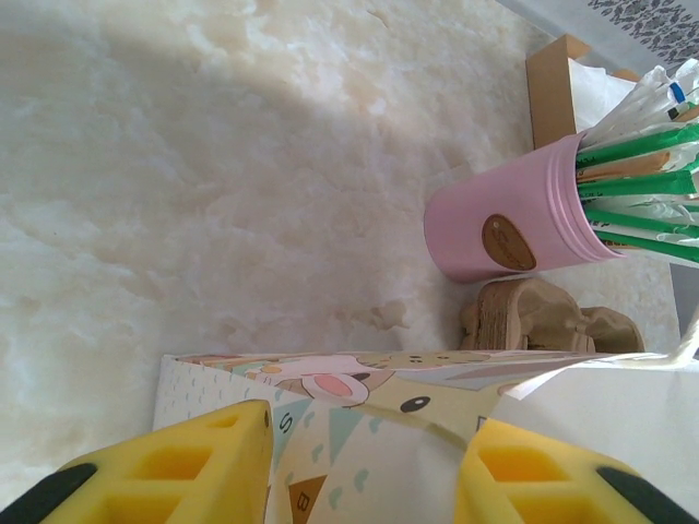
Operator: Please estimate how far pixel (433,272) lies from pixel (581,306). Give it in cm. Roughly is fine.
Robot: about 26 cm
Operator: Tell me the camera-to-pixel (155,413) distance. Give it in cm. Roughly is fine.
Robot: about 27 cm
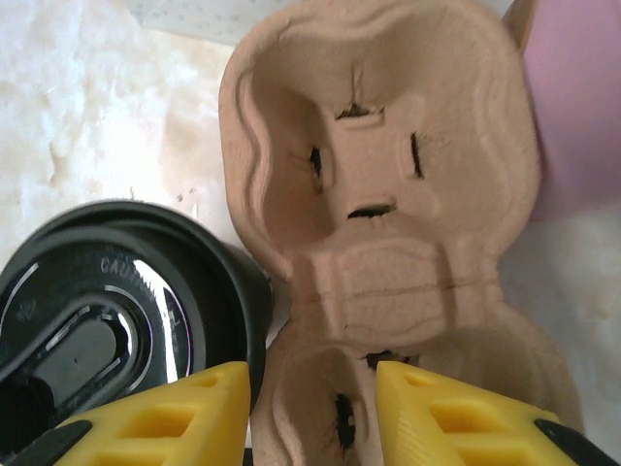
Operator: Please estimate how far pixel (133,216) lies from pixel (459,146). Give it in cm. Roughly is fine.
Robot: about 11 cm
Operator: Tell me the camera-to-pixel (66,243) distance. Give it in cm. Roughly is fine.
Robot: about 11 cm
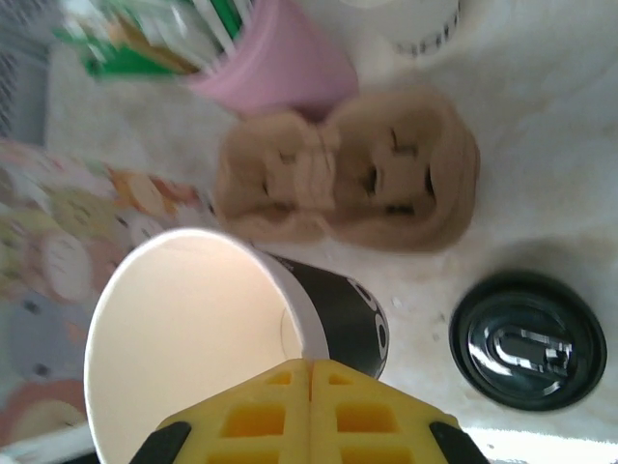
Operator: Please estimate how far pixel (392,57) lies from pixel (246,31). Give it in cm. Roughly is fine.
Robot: about 17 cm
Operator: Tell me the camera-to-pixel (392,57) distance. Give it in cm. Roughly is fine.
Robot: about 36 cm
